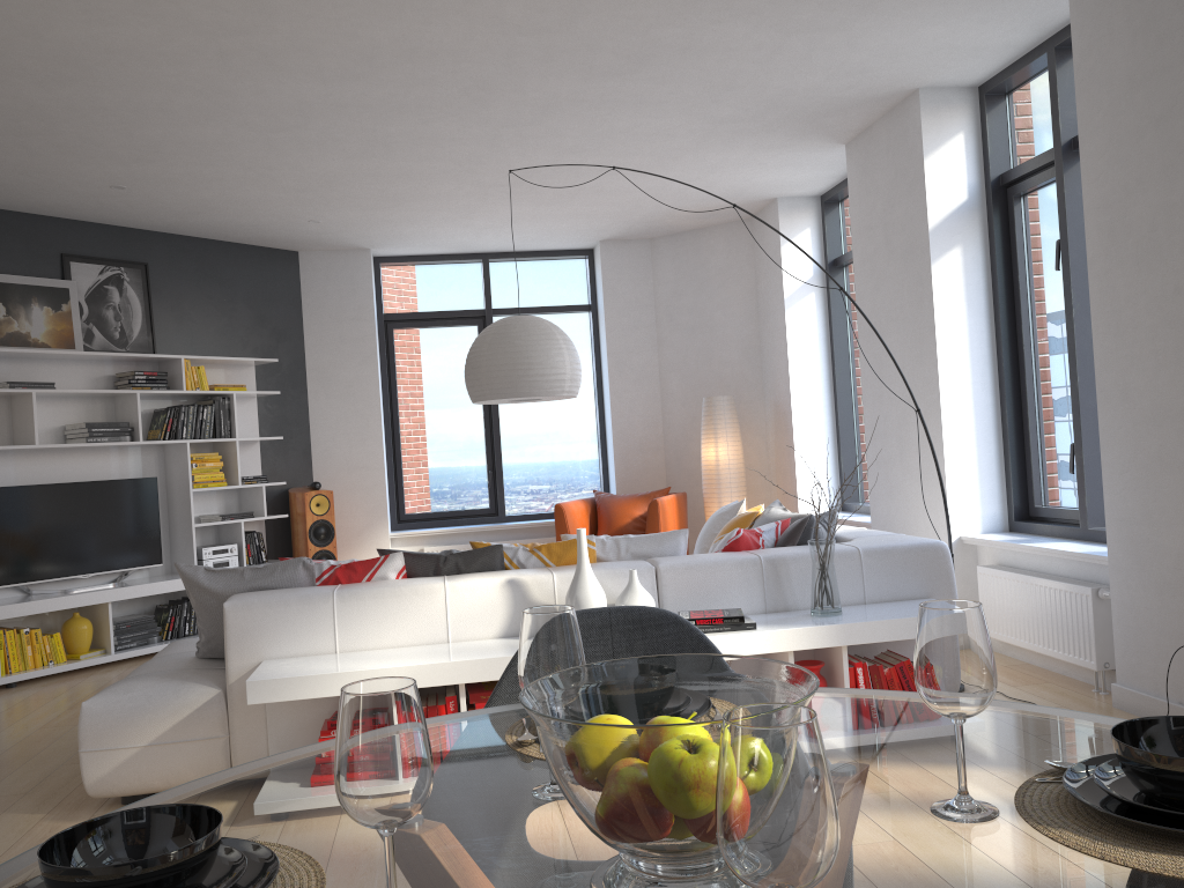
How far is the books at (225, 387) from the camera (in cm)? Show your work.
Edges: (209, 387), (246, 387)
Real size: about 28.2 cm
Size in pixels = 246 - 209 = 37 px
Focal length: about 1030 px
Distance = focal length * real size / size in pixels = 1030 * 28.2 / 37 = 785.0 cm
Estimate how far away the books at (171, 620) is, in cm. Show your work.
Edges: (172, 599), (172, 639)
Real size: about 27.7 cm
Size in pixels = 639 - 599 = 40 px
Distance = focal length * real size / size in pixels = 1030 * 27.7 / 40 = 713.3 cm
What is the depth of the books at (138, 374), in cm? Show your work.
Edges: (116, 373), (167, 375)
Real size: about 36.2 cm
Size in pixels = sqrt((167 - 116)^2 + (375 - 373)^2) = 51 px
Distance = focal length * real size / size in pixels = 1030 * 36.2 / 51 = 731.1 cm
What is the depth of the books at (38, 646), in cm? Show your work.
Edges: (37, 628), (39, 668)
Real size: about 25.1 cm
Size in pixels = sqrt((39 - 37)^2 + (668 - 628)^2) = 40 px
Distance = focal length * real size / size in pixels = 1030 * 25.1 / 40 = 646.3 cm
